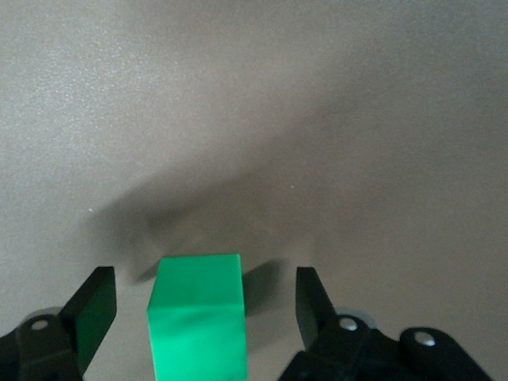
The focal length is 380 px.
Prompt: how far the green cube from gripper fingers
A: 10 cm
B: 3 cm
C: 6 cm
Response: B

